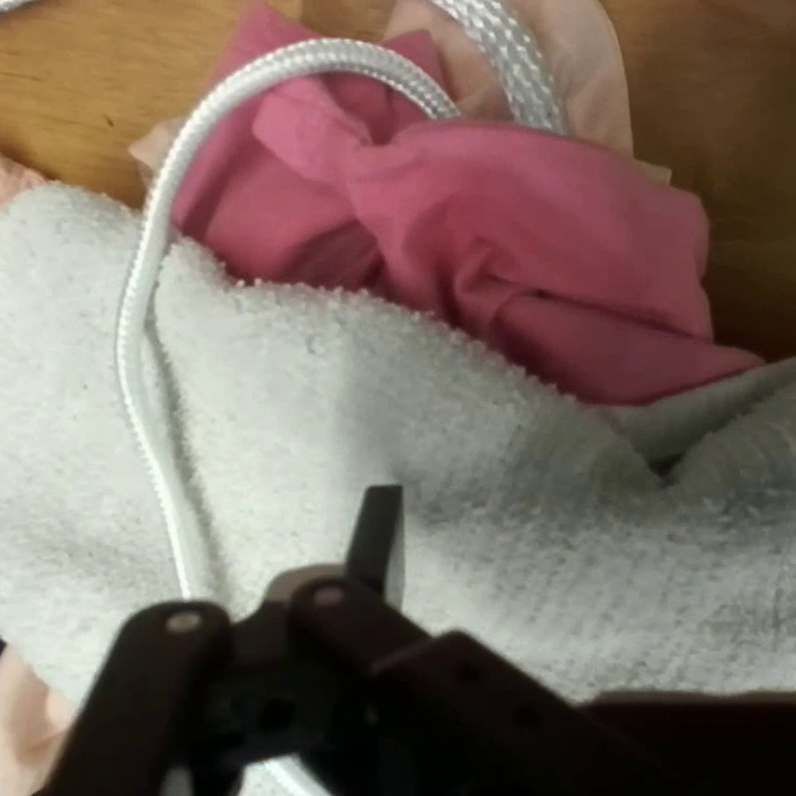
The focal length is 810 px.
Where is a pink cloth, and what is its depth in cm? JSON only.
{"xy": [512, 244], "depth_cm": 17.0}
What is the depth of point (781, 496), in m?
0.164
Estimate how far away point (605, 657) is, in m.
0.172
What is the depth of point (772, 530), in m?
0.163
